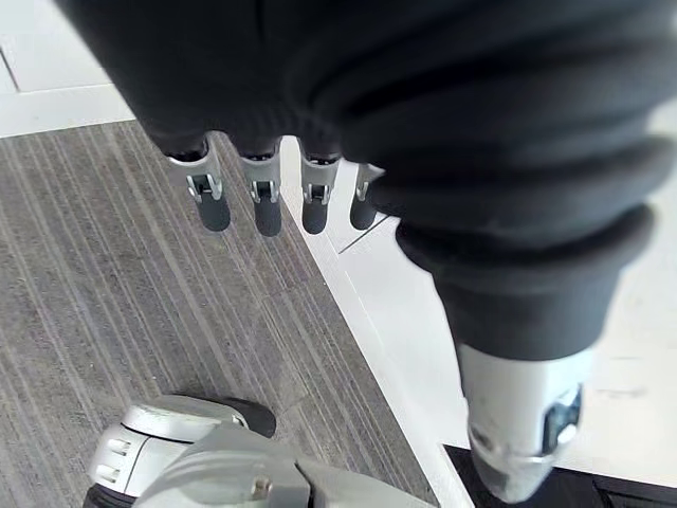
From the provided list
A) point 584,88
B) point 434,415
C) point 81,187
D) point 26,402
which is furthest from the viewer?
point 434,415

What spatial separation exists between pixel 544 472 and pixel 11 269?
0.666 meters

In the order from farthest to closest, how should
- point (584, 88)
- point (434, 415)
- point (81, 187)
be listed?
point (434, 415) → point (81, 187) → point (584, 88)

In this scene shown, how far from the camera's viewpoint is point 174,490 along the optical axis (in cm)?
15.1

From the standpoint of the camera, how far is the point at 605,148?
0.174 ft

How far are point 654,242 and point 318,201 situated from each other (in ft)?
0.851

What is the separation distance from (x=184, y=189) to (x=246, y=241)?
148 millimetres

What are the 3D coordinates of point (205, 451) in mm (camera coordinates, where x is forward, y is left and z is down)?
(190, 84, 112)

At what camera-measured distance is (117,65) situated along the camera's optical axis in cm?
6.5

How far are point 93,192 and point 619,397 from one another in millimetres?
773

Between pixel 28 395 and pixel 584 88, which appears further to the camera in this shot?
pixel 28 395

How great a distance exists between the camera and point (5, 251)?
46.6 cm

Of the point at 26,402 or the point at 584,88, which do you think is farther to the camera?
the point at 26,402

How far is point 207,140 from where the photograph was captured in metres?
0.120

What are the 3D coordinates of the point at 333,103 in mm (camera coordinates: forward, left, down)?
(64, 3, -32)

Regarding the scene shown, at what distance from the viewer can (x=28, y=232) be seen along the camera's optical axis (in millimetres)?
484

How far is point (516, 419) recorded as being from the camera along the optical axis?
2.88 inches

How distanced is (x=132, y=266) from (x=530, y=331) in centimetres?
61.5

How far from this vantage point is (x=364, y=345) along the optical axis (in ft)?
2.195

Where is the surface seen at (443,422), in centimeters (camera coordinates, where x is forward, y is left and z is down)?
(60.3, -18.2, 30.1)

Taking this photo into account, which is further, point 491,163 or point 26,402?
point 26,402

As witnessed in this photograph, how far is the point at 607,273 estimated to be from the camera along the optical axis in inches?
2.40

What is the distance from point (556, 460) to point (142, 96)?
1.796 feet
